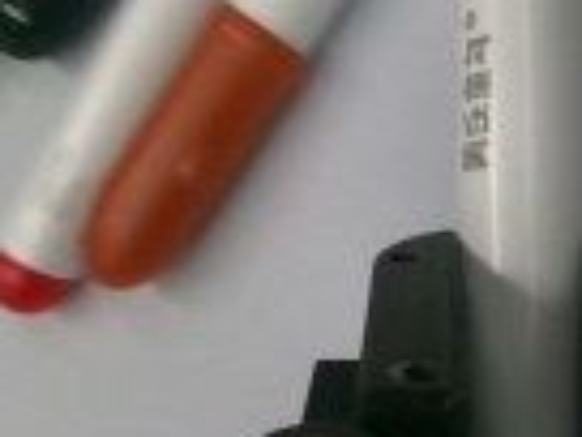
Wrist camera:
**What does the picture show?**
It shows a blurry close-up of white markers on a light surface, with a black gripper part near the bottom.

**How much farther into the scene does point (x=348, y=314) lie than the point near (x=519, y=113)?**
5.6 centimeters.

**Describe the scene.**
Several white, marker-like objects lie on a pale surface, one with an orange-brown cap and another with a red end. A white barrel with dark printed characters runs down the right side. A black gripper part reaches in from the bottom, and a dark rounded object is partly visible at the top left.

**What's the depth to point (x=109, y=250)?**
15.2 centimeters.

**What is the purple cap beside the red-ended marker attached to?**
That cap is orange-brown, not purple, and it's on a white marker.

